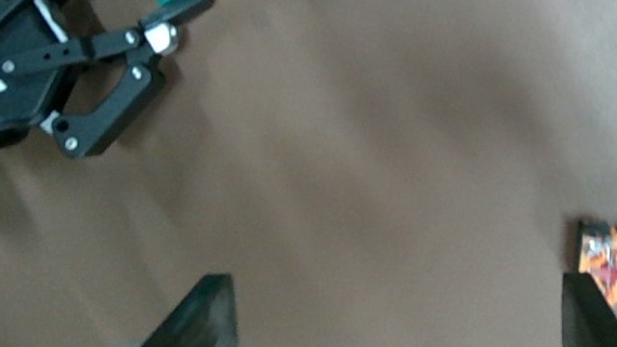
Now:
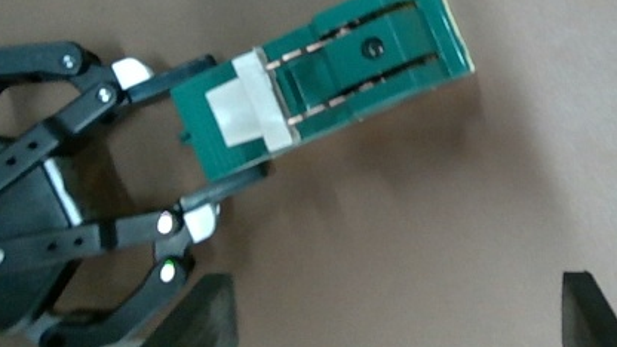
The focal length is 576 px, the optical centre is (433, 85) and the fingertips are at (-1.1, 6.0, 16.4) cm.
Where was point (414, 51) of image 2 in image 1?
out of view
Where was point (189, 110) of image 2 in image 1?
out of view
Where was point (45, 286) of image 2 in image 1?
[47, 86]
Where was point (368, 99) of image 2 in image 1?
out of view
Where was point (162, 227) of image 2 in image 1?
[128, 39]
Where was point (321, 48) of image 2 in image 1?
out of view
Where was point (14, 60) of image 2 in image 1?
out of view
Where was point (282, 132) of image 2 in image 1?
out of view
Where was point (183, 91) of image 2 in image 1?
out of view
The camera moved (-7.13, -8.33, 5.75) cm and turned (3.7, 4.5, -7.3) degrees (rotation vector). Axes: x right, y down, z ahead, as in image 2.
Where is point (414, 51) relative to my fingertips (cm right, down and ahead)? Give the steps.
In image 1: out of view, so can't triangulate
Estimated depth ~ 21.4 cm
Right of the camera = (x - centre x) * depth / focal length = (414 - 433) * 21.4 / 576 = -0.7 cm
Down from the camera = (y - centre y) * depth / focal length = (51 - 85) * 21.4 / 576 = -1.3 cm
Offset = (right, down, depth) - fingertips = (-0.7, -1.3, 21.4) - (-1.1, 6.0, 16.4) = (0.4, -7.3, 5.0) cm
Between the fingers? no
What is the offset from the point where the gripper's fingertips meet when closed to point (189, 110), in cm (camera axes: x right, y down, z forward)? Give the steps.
In image 1: out of view, so can't triangulate
Estimated depth ~ 23.7 cm
Right of the camera = (x - centre x) * depth / focal length = (189 - 433) * 23.7 / 576 = -10.0 cm
Down from the camera = (y - centre y) * depth / focal length = (110 - 85) * 23.7 / 576 = 1.0 cm
Offset = (right, down, depth) - fingertips = (-10.0, 1.0, 23.7) - (-1.1, 6.0, 16.4) = (-8.9, -5.0, 7.3) cm
Between the fingers? no
